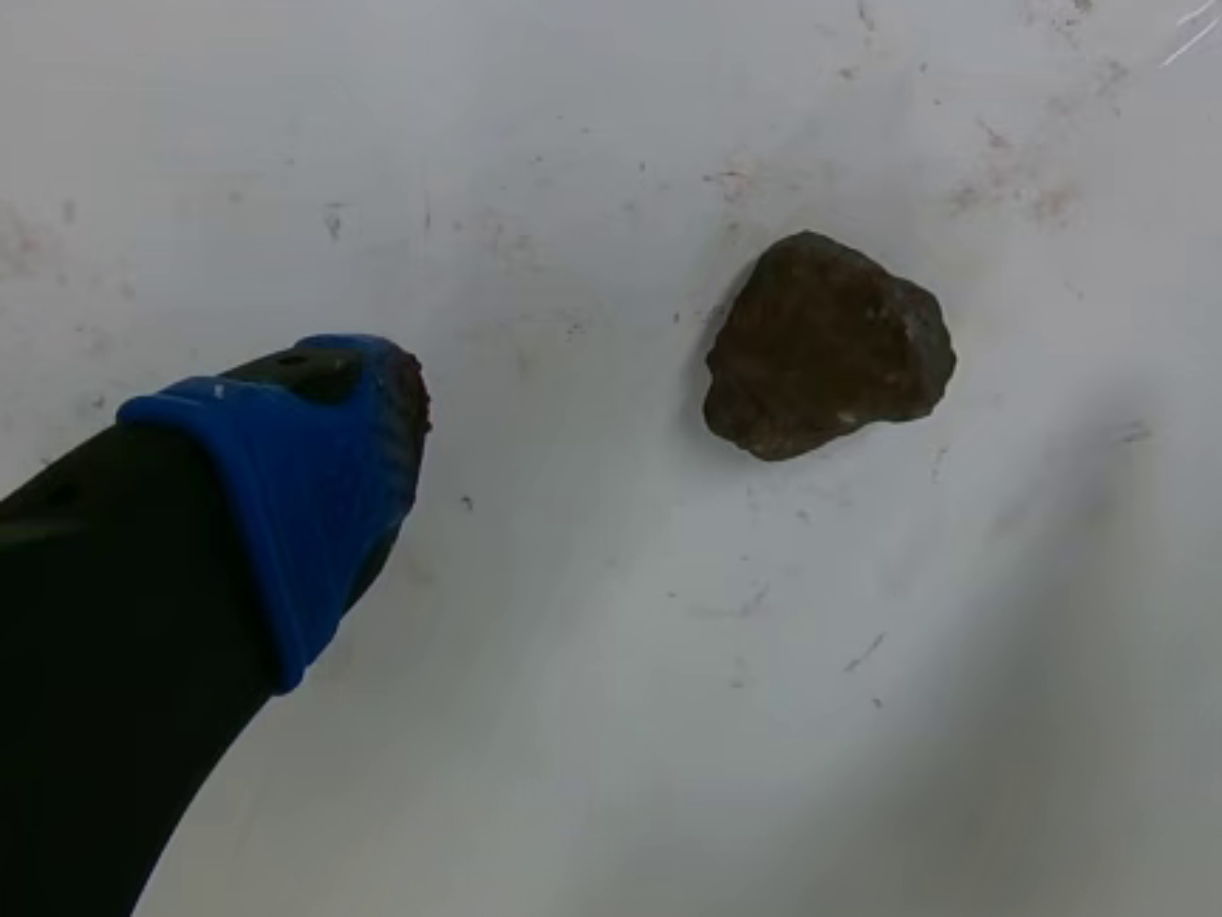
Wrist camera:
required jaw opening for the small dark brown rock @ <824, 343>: 0.026 metres
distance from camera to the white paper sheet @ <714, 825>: 0.159 metres
